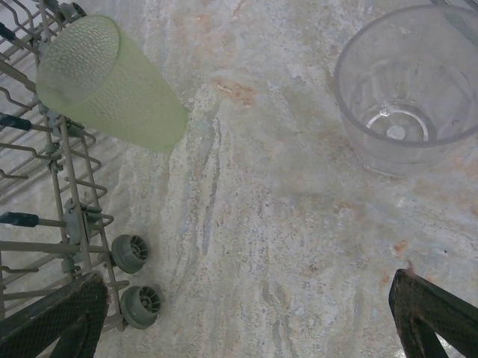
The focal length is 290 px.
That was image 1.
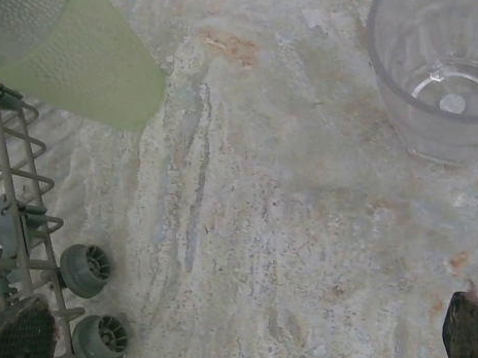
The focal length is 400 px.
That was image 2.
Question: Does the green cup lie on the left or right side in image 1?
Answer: Left.

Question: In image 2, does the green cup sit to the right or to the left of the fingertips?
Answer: Left.

